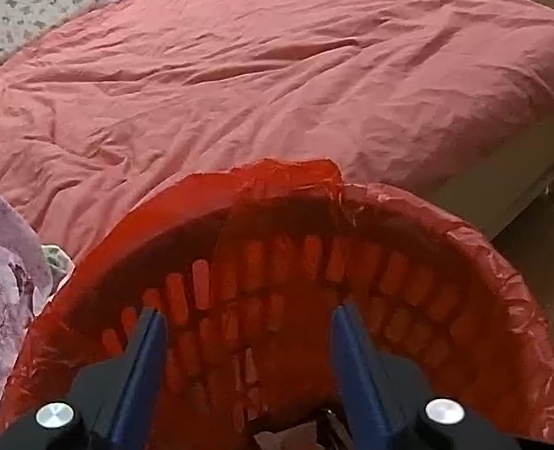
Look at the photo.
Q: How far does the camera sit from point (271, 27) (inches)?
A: 46.6 in
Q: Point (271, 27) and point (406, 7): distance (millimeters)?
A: 342 mm
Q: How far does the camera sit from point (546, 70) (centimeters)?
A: 80.4 cm
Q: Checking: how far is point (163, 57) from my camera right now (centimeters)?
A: 125.4 cm
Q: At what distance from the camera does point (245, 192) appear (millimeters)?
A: 296 mm
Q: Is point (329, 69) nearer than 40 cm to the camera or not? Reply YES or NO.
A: NO
